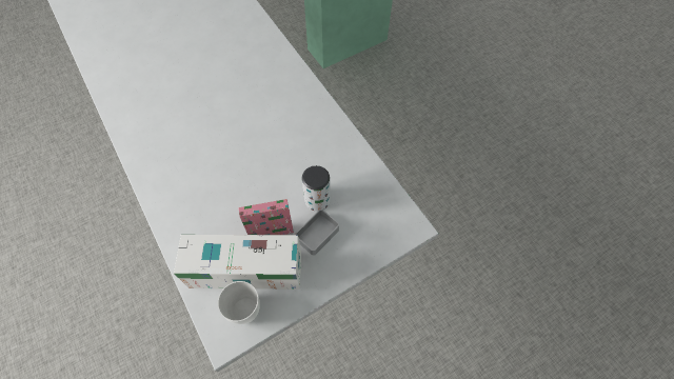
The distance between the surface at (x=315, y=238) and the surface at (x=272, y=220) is 5.2 in.
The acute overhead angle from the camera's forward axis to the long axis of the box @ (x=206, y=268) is 90 deg.
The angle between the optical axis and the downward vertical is 28 deg.
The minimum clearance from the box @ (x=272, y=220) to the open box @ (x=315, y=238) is 0.6 in.
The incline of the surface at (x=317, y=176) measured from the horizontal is 0 deg.
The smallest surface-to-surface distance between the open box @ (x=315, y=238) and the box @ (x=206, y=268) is 0.5 in.
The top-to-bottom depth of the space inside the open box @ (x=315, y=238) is 1.2 in.
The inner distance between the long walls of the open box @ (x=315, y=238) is 2.3 in.
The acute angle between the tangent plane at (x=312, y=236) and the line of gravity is 90 deg.
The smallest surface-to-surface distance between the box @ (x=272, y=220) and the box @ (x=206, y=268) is 1.2 in.
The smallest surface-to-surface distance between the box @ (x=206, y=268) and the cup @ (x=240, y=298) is 0.3 in.
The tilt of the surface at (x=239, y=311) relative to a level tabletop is 2 deg.
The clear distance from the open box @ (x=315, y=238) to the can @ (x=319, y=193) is 0.4 in.
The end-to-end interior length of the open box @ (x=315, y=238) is 3.6 in.
